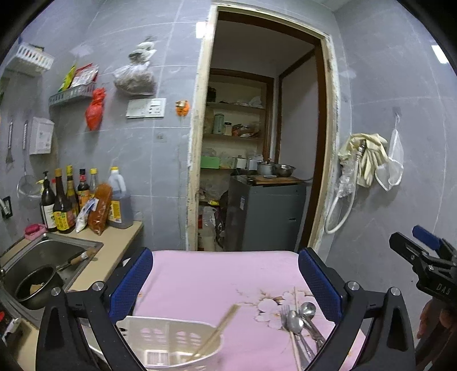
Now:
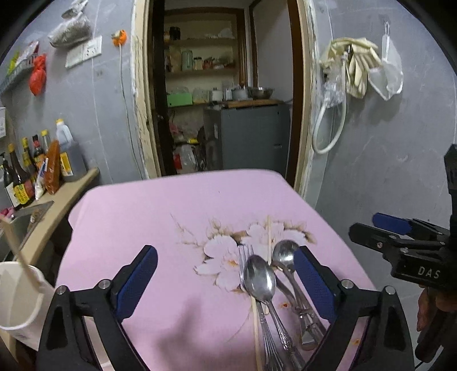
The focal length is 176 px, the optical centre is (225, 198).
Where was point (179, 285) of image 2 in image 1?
[247, 327]
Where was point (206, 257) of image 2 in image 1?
[260, 312]
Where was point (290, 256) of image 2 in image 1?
[310, 311]
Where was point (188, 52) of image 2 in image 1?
[221, 116]
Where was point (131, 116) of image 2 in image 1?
[183, 186]
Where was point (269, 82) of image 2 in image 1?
[290, 158]
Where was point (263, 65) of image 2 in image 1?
[286, 140]
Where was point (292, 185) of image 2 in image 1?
hidden
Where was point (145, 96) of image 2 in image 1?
[197, 171]
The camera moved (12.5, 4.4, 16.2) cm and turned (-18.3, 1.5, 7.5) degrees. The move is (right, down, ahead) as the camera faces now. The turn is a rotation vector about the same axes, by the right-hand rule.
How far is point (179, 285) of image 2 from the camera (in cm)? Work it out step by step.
Match in image 1: (247, 327)
Lens distortion: too large to triangulate
Depth ≈ 20.3 cm
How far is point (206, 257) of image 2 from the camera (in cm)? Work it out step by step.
Match in image 1: (260, 312)
Lens distortion: too large to triangulate
Depth ≈ 24.3 cm
